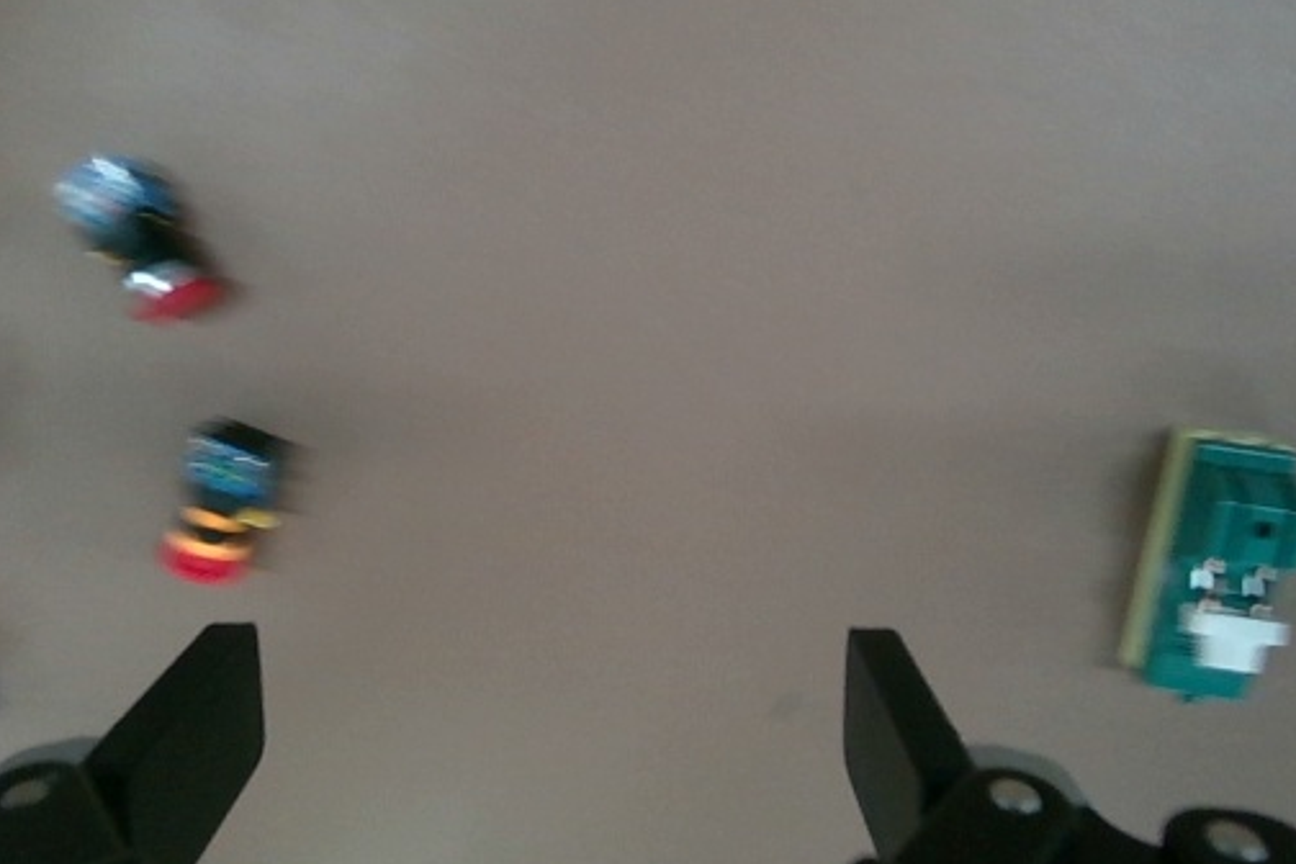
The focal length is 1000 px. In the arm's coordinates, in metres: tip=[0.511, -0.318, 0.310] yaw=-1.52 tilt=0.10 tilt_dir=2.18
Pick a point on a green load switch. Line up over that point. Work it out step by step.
Green load switch: at (1233, 520)
Going straight down, the gripper lands at: (652, 340)
Offset right in the image ≈ 0.251 m
Offset up in the image ≈ -0.071 m
Image right, in the arm's axes = (cos(yaw), sin(yaw)) = (cos(-1.52), sin(-1.52)) = (0.051, -0.999)
Image up, in the arm's axes = (-sin(yaw), cos(yaw)) = (0.999, 0.051)
Move = offset right × image right + offset up × image up = 0.251 × (0.051, -0.999) + (-0.071) × (0.999, 0.051) = (-0.058, -0.254) m
New position = tip + move = (0.511, -0.318) + (-0.058, -0.254) = (0.453, -0.572) m
Length of the move = √((-0.058)² + (-0.254)²) = 0.261 m
Lined up to begin with (within 0.02 m)? 0.261 ≥ 0.02, so no
